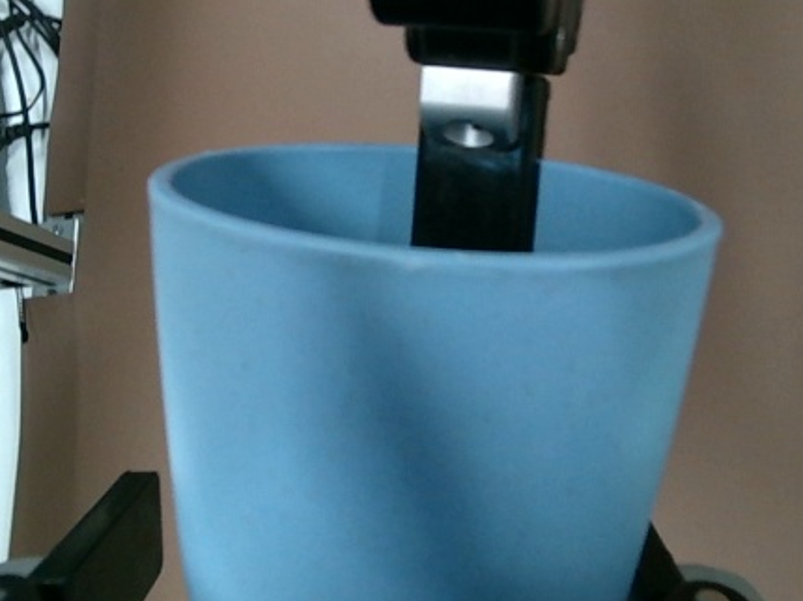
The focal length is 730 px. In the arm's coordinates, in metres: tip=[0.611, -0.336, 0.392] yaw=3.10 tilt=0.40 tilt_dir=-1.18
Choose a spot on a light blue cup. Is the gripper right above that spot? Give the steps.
Light blue cup: at (419, 435)
Spot straight below the gripper: (376, 488)
Gap right in the picture ≈ 0.025 m
Gap up in the picture ≈ 0.013 m
Picture right, in the arm's axes = (cos(yaw), sin(yaw)) = (cos(3.10), sin(3.10)) = (-0.999, 0.042)
Picture up, in the arm's axes = (-sin(yaw), cos(yaw)) = (-0.042, -0.999)
Move = gap right * picture right + gap up * picture up = 0.025 * (-0.999, 0.042) + 0.013 * (-0.042, -0.999) = (-0.026, -0.012) m
New position = tip + move = (0.611, -0.336) + (-0.026, -0.012) = (0.585, -0.348) m
Length of the move = sqrt((-0.026)^2 + (-0.012)^2) = 0.029 m
Lined up (within 0.02 m)? 0.029 >= 0.02, so no
